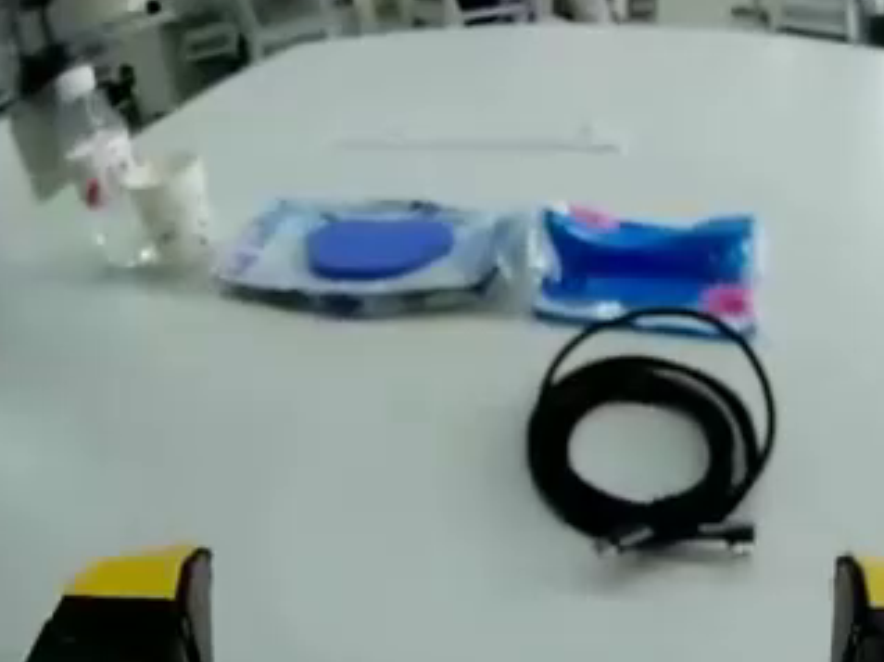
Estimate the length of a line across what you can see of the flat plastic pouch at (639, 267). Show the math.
True size ~ 12.6 cm
Opposite edges: (550, 264), (755, 271)
Size in the image = sqrt((755 - 550)**2 + (271 - 264)**2) = 205 px
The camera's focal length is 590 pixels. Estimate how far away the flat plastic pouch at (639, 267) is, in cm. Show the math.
Distance from the camera = focal length * true size / size in the image = 590 * 12.6 / 205 = 36.3 cm
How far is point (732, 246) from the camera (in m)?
0.33
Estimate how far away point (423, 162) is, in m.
0.54
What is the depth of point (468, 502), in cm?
24.5
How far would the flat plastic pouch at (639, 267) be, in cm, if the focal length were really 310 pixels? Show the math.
Distance from the camera = focal length * true size / size in the image = 310 * 12.6 / 205 = 19.1 cm
